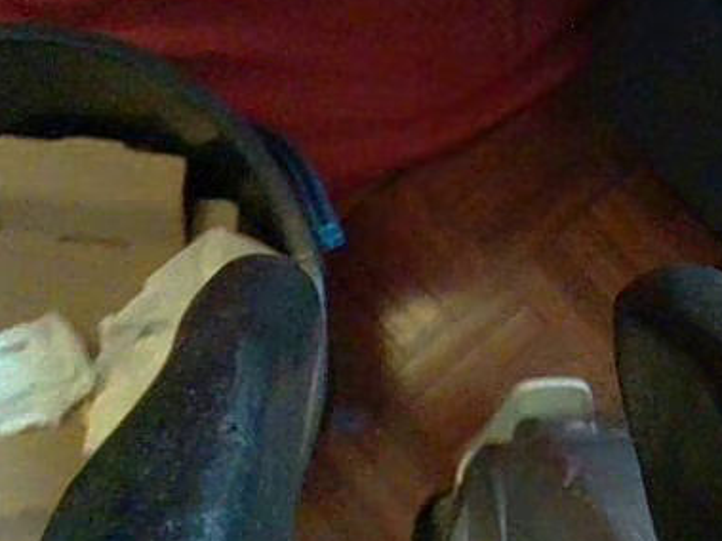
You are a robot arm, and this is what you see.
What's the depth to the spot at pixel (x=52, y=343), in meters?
Approximately 0.460 meters
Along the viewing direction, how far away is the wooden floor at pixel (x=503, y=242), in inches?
Approximately 24.4 inches
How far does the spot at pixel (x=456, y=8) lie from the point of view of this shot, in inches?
Approximately 17.2 inches
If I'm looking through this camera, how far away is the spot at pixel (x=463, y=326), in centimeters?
Approximately 61.3 centimeters
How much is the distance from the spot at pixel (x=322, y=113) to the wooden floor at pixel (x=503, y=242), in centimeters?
Approximately 21.7 centimeters
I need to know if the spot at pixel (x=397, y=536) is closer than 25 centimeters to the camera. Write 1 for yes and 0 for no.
0
